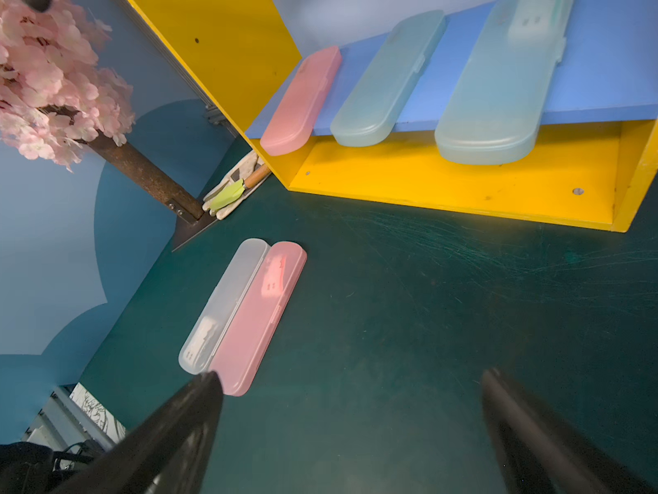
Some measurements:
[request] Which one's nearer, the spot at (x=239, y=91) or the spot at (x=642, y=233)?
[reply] the spot at (x=642, y=233)
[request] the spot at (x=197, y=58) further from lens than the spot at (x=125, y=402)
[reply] no
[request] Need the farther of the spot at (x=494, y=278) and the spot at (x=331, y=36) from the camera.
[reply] the spot at (x=331, y=36)
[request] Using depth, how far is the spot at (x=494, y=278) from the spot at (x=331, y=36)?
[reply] 541 millimetres
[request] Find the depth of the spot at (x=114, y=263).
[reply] 671 millimetres
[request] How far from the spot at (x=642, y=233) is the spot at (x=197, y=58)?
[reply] 581 millimetres
